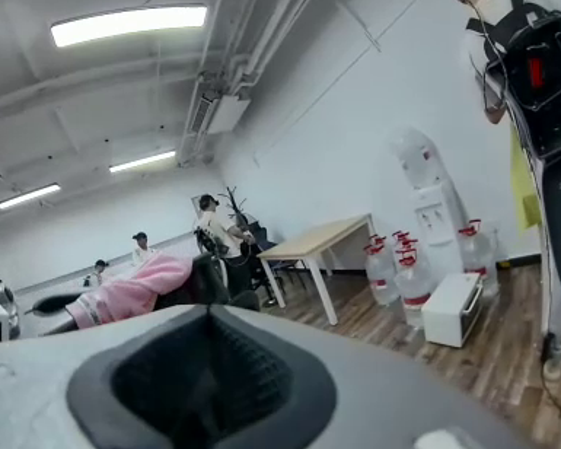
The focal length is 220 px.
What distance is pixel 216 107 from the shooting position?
293.8cm

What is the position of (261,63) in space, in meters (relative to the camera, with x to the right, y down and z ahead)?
(-0.115, -1.893, 2.237)

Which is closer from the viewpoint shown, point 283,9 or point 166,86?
point 283,9

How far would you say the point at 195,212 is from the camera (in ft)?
16.455

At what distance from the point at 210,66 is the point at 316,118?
1.774 m

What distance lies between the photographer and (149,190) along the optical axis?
174.95 inches

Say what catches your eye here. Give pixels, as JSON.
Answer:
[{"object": "garment", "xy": [130, 289]}]

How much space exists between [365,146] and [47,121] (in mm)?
4243

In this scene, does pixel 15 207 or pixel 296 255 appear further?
pixel 15 207

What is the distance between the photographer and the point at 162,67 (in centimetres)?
224.4

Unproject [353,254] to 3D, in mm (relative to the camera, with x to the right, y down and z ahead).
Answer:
(975, 400, 3057)

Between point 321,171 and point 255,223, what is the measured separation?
1521 mm

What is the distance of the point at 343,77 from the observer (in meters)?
2.115

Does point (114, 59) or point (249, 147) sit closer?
point (114, 59)

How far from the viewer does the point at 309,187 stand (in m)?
3.185

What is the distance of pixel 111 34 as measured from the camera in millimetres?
947

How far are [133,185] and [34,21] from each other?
391.1cm

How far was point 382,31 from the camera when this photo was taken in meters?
1.585
